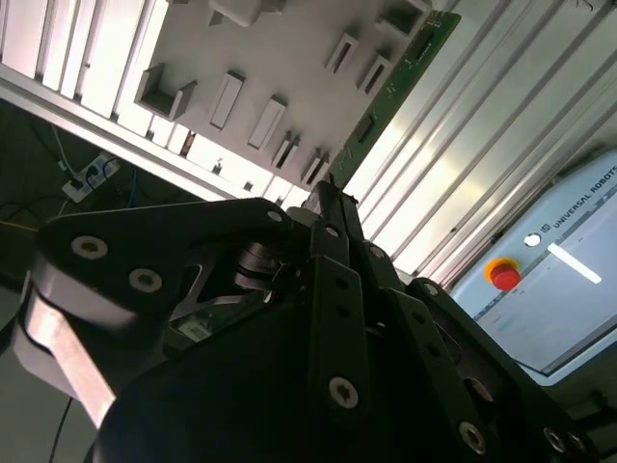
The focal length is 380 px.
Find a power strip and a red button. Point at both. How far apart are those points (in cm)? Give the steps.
Power strip: pixel (97, 178), depth: about 132.0 cm
Red button: pixel (504, 275), depth: about 42.3 cm
Gap in the image plane: about 97.4 cm
Depth gap = 132.0 - 42.3 = 89.7 cm
Total distance = sqrt(gap in the image plane^2 + depth gap^2) = sqrt(97.4^2 + 89.7^2) = 132.4 cm
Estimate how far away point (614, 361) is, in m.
1.737
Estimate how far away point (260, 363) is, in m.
0.071
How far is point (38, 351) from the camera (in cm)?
7.9
